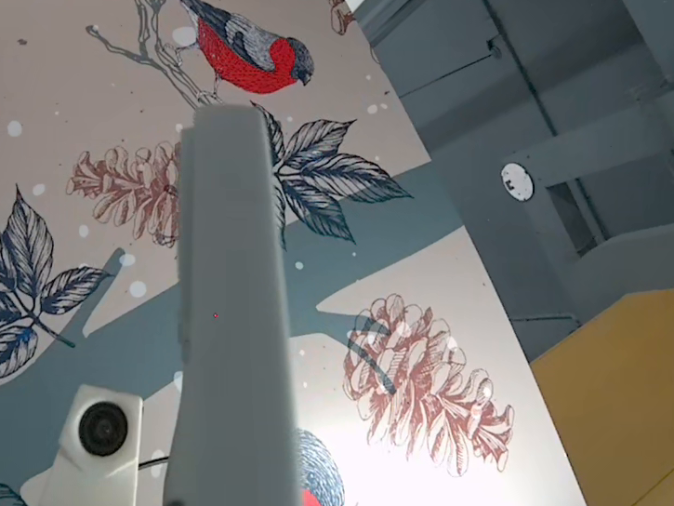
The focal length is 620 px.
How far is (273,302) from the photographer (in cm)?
7.6

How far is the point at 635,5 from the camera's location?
6.768ft

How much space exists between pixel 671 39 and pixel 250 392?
2268mm

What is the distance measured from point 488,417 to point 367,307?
0.19 metres

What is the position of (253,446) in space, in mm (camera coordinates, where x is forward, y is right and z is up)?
(68, -9, -19)

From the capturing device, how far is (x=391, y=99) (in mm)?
811

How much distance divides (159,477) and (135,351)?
0.12m

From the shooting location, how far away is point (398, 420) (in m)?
0.77

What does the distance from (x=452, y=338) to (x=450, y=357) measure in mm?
21

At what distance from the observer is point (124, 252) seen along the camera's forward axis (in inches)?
25.81

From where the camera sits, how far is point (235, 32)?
74.9cm

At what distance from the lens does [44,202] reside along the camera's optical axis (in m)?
0.63

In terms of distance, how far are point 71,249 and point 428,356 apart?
42.6cm

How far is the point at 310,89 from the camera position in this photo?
0.77 m

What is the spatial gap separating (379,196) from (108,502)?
21.84 inches

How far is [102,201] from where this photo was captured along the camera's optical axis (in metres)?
0.65

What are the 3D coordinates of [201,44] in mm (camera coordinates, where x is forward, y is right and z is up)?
(728, -167, 239)

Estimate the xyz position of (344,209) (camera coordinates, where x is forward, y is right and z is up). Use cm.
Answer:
(76.2, 0.4, 5.1)
